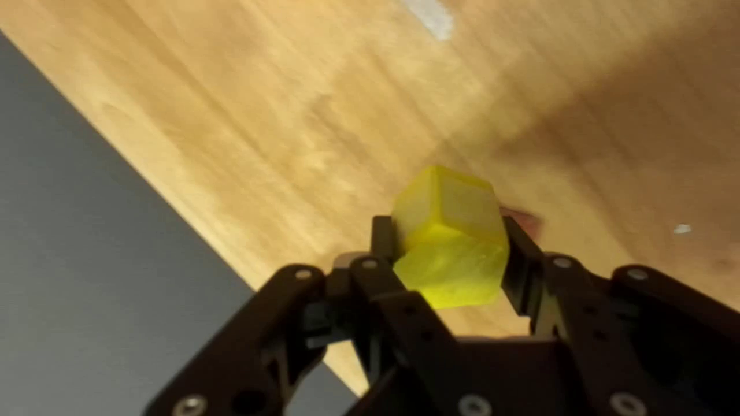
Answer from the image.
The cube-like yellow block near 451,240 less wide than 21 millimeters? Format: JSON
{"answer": false}
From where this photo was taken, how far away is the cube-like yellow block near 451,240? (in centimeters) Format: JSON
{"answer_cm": 14.0}
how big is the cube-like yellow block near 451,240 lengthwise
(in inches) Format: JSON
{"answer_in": 2.2}
